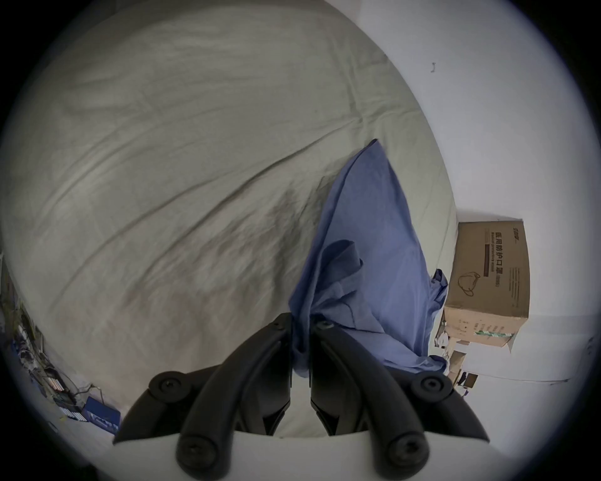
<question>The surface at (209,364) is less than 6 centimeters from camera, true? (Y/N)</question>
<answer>N.</answer>
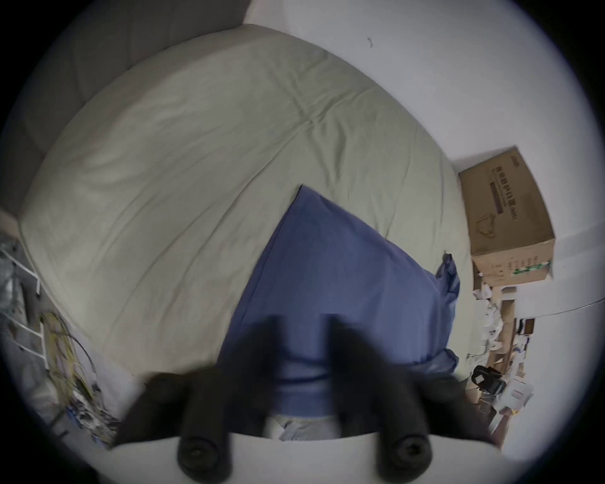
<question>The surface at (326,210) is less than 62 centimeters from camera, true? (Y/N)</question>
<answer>Y.</answer>
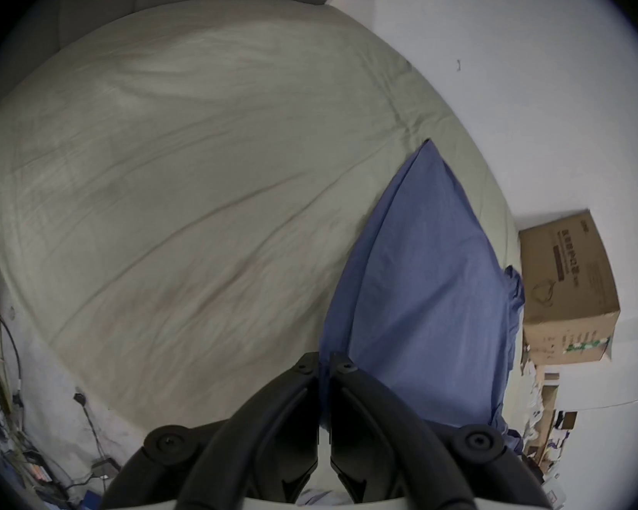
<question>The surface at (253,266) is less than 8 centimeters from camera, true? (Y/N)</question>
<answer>N.</answer>
